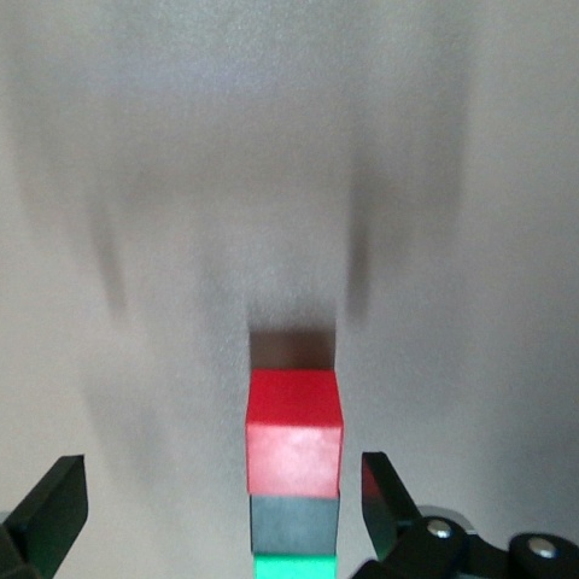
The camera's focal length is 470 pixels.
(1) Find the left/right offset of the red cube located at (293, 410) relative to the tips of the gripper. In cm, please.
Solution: Right 2.5 cm
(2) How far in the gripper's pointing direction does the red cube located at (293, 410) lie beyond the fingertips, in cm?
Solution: Roughly 0.7 cm
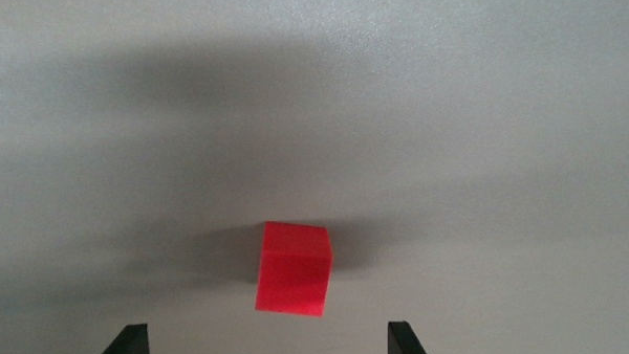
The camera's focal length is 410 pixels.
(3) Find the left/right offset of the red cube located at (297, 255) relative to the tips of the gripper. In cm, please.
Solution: Right 1.2 cm
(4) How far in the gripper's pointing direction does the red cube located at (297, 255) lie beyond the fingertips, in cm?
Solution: Roughly 3.8 cm
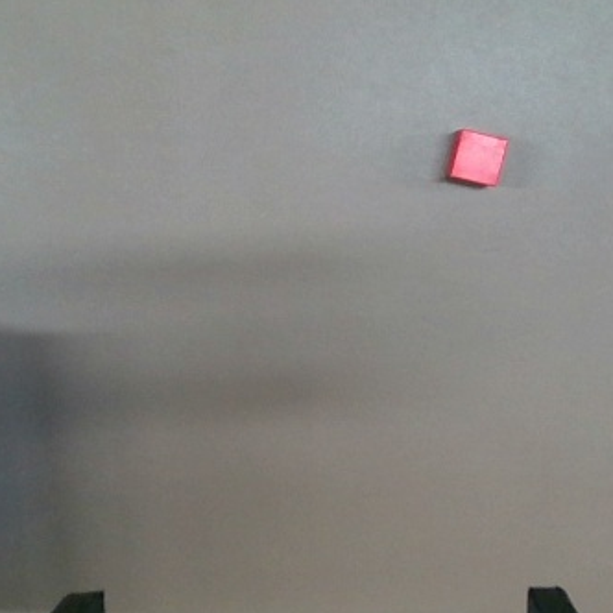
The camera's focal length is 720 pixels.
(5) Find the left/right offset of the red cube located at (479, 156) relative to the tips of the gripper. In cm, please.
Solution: Right 9.6 cm
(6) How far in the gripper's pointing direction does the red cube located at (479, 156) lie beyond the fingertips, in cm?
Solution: Roughly 37.3 cm
